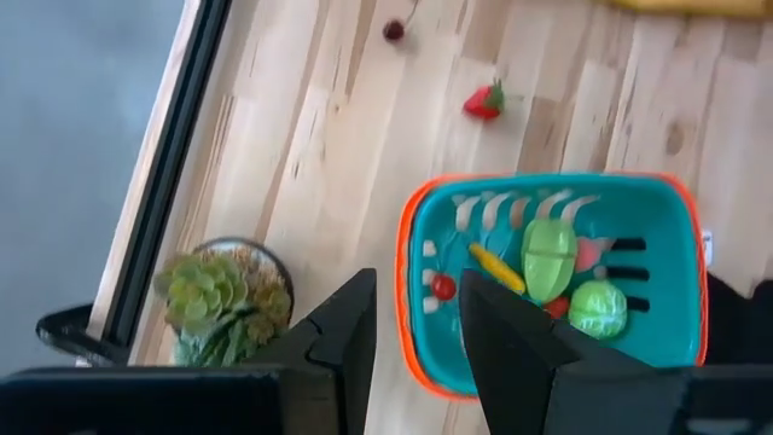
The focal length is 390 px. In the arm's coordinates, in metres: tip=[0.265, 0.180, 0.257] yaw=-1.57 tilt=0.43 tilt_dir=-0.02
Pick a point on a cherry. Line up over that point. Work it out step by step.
Cherry: pixel (443, 288)
Going straight down, the gripper lands at: (401, 266)
Error right in the picture ≈ 0.042 m
Error up in the picture ≈ -0.023 m
Picture right, in the arm's axes = (cos(yaw), sin(yaw)) = (cos(-1.57), sin(-1.57)) = (0.001, -1.000)
Picture up, in the arm's axes = (-sin(yaw), cos(yaw)) = (1.000, 0.001)
Move = error right · picture right + error up · picture up = 0.042 · (0.001, -1.000) + (-0.023) · (1.000, 0.001) = (-0.023, -0.042) m
Target = tip + move = (0.265, 0.180) + (-0.023, -0.042) = (0.242, 0.138) m
Length of the move = √((-0.023)² + (-0.042)²) = 0.048 m
Lined up before the move (within 0.02 m)? 0.048 ≥ 0.02, so no
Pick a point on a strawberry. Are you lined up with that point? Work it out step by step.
Strawberry: pixel (484, 104)
Going straight down, the gripper lands at: (401, 266)
Error right in the picture ≈ 0.081 m
Error up in the picture ≈ 0.148 m
Picture right, in the arm's axes = (cos(yaw), sin(yaw)) = (cos(-1.57), sin(-1.57)) = (0.001, -1.000)
Picture up, in the arm's axes = (-sin(yaw), cos(yaw)) = (1.000, 0.001)
Move = error right · picture right + error up · picture up = 0.081 · (0.001, -1.000) + 0.148 · (1.000, 0.001) = (0.148, -0.081) m
Target = tip + move = (0.265, 0.180) + (0.148, -0.081) = (0.413, 0.099) m
Length of the move = √(0.148² + (-0.081)²) = 0.169 m
Lined up (within 0.02 m)? 0.169 ≥ 0.02, so no
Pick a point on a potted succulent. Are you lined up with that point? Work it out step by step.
Potted succulent: pixel (224, 285)
Going straight down, the gripper lands at: (401, 266)
Error right in the picture ≈ -0.136 m
Error up in the picture ≈ -0.016 m
Picture right, in the arm's axes = (cos(yaw), sin(yaw)) = (cos(-1.57), sin(-1.57)) = (0.001, -1.000)
Picture up, in the arm's axes = (-sin(yaw), cos(yaw)) = (1.000, 0.001)
Move = error right · picture right + error up · picture up = -0.136 · (0.001, -1.000) + (-0.016) · (1.000, 0.001) = (-0.016, 0.136) m
Target = tip + move = (0.265, 0.180) + (-0.016, 0.136) = (0.249, 0.316) m
Length of the move = √((-0.016)² + 0.136²) = 0.137 m
Lined up (within 0.02 m)? 0.137 ≥ 0.02, so no
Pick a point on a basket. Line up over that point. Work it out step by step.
Basket: pixel (632, 207)
Going straight down, the gripper lands at: (401, 266)
Error right in the picture ≈ 0.201 m
Error up in the picture ≈ 0.049 m
Picture right, in the arm's axes = (cos(yaw), sin(yaw)) = (cos(-1.57), sin(-1.57)) = (0.001, -1.000)
Picture up, in the arm's axes = (-sin(yaw), cos(yaw)) = (1.000, 0.001)
Move = error right · picture right + error up · picture up = 0.201 · (0.001, -1.000) + 0.049 · (1.000, 0.001) = (0.049, -0.201) m
Target = tip + move = (0.265, 0.180) + (0.049, -0.201) = (0.314, -0.021) m
Length of the move = √(0.049² + (-0.201)²) = 0.207 m
Lined up before the move (within 0.02 m)? 0.207 ≥ 0.02, so no
